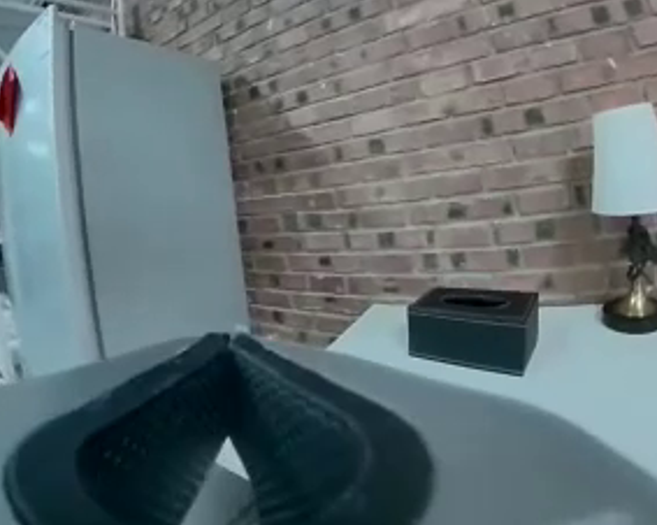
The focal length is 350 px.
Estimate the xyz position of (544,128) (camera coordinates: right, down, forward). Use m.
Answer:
(0.466, -0.248, 0.686)

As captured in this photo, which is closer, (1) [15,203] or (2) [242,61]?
(1) [15,203]

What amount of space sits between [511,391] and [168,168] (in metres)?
0.804

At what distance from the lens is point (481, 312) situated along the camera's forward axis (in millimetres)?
586

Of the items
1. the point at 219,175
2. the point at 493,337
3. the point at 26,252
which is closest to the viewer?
the point at 493,337

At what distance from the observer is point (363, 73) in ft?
2.640

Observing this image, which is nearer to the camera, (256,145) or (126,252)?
(126,252)

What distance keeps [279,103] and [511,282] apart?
29.31 inches

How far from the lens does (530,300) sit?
0.593m

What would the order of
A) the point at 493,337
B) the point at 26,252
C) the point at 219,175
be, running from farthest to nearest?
the point at 219,175 → the point at 26,252 → the point at 493,337

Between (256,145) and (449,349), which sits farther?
(256,145)

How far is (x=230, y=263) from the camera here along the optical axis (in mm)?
993

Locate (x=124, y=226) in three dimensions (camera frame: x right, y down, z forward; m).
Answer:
(-0.428, -0.061, 0.659)

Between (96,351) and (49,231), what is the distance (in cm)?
26.8

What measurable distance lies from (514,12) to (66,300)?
1119 mm

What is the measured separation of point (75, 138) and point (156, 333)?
47.7 cm

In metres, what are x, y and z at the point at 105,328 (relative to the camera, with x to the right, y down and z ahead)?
(-0.442, 0.159, 0.637)

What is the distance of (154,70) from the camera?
69.0 cm

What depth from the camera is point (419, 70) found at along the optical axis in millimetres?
751

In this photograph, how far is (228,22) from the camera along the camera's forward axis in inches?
36.11

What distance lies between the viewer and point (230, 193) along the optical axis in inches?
38.67

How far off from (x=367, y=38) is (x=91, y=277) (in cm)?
85.0

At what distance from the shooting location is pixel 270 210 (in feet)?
3.378
